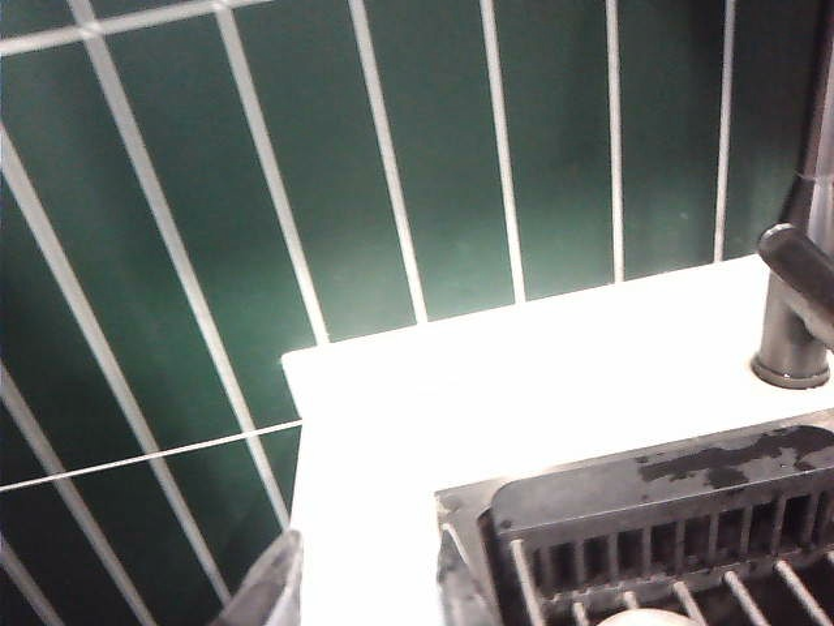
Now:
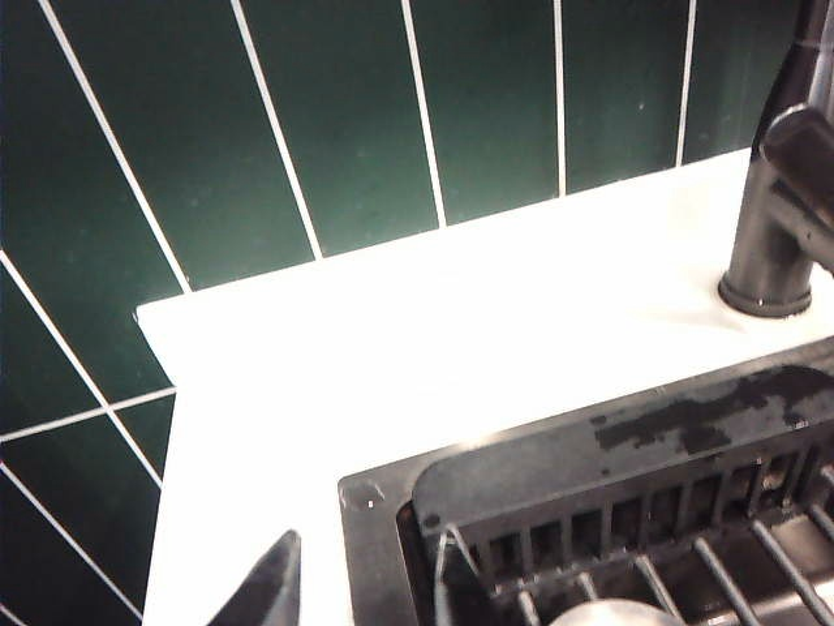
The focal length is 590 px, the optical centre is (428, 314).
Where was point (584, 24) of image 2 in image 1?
[636, 156]
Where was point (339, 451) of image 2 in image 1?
[432, 473]
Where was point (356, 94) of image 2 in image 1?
[461, 204]
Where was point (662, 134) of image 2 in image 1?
[702, 238]
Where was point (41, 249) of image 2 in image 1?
[226, 306]
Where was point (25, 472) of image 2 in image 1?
[179, 481]
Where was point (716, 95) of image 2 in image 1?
[747, 209]
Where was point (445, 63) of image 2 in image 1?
[527, 183]
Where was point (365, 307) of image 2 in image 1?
[454, 364]
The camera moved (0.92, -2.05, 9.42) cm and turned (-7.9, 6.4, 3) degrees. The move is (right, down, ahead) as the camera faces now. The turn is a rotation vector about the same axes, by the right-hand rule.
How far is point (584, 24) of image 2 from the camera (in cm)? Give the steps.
Same point in image 1: (636, 156)
Lens distortion: small
Without the rotation = (636, 156) rotated by (7.9, -6.4, -3) degrees = (562, 62)
Shift in y = 62 − 24 = 38 px
Pixels from centre = 62 − 314 = -252 px
Depth = (focal length × move down − pixels from centre × move ahead) / shift = (590 × (-2.05) − (-252) × 9.42) / 38 = (-1209.5 − (-2373.84)) / 38 = 1164.34 / 38 = 30.6 cm
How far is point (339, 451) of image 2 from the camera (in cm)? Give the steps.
Same point in image 1: (432, 473)
Lens distortion: small
Without the rotation = (432, 473) rotated by (7.9, -6.4, -3) degrees = (373, 390)
Shift in y = 390 − 451 = -61 px
Pixels from centre = 390 − 314 = 76 px
Depth = (focal length × move down − pixels from centre × move ahead) / shift = (590 × (-2.05) − 76 × 9.42) / (-61) = (-1209.5 − 715.92) / (-61) = -1925.42 / (-61) = 31.6 cm
